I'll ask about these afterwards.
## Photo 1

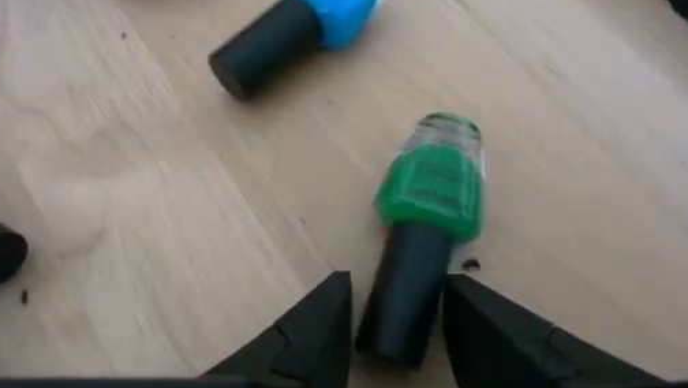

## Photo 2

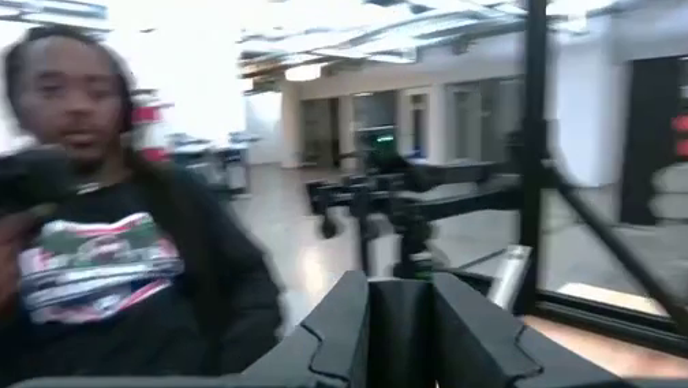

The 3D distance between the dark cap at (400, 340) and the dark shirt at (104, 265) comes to 70.1 cm.
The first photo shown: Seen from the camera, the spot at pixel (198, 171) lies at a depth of 11.8 cm.
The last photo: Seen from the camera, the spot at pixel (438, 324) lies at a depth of 8.8 cm.
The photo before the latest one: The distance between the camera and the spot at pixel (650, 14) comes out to 14.9 cm.
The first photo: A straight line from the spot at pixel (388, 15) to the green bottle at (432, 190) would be 7.0 cm long.
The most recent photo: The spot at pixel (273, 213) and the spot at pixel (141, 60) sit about 207.9 cm from each other.
